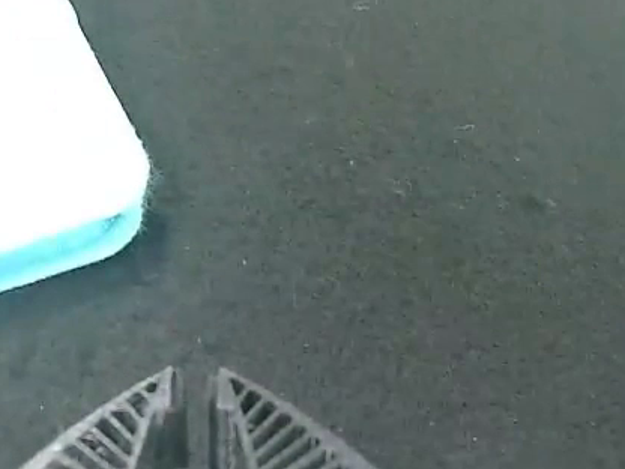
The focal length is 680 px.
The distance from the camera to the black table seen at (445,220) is 26 cm.
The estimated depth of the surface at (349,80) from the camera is 29 cm.
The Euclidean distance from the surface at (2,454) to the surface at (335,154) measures 16 cm.
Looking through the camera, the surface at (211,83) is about 27 cm away.
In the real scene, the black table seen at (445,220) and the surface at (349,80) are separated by 7 cm, point to point.
